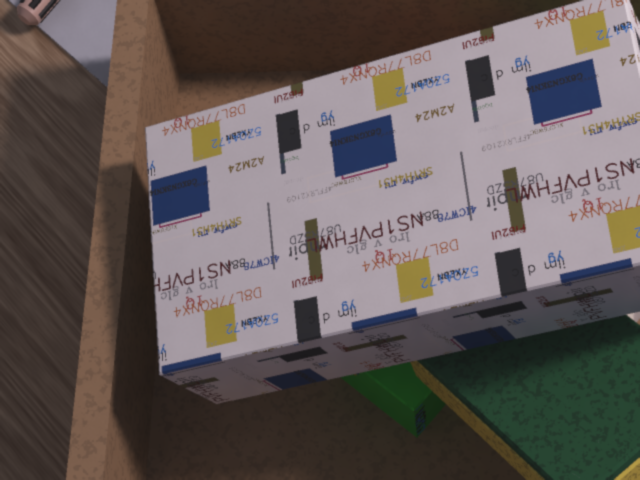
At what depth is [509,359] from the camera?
552 mm

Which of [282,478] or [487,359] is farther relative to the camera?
[282,478]

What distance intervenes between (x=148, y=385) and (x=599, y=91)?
23.5 centimetres

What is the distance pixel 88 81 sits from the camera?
71.4cm

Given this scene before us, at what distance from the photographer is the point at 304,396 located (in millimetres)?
631

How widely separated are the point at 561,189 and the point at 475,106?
0.153 feet

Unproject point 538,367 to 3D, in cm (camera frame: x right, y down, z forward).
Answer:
(8.0, 4.7, 54.6)

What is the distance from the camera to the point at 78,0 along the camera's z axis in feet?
2.404

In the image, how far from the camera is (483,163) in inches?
20.42

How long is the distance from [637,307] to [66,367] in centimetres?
26.0

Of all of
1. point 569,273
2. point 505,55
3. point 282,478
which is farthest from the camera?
point 282,478

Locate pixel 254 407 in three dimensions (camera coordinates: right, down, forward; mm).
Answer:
(-28, 71, 631)

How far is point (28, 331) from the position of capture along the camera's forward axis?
26.03 inches

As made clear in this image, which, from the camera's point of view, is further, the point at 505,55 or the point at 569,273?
the point at 505,55

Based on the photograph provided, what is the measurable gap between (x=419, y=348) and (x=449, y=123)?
0.083 meters

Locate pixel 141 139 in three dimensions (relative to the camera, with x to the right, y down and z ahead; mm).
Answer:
(-75, -42, 621)

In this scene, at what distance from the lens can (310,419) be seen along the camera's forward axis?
62.6cm

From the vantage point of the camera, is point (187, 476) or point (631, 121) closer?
point (631, 121)

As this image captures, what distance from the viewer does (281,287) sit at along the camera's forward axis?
21.02 inches

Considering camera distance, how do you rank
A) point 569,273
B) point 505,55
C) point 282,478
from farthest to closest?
point 282,478, point 505,55, point 569,273

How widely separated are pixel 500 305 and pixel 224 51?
9.23 inches

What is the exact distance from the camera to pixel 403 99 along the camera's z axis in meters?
0.539

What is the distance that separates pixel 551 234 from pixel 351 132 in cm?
8.8
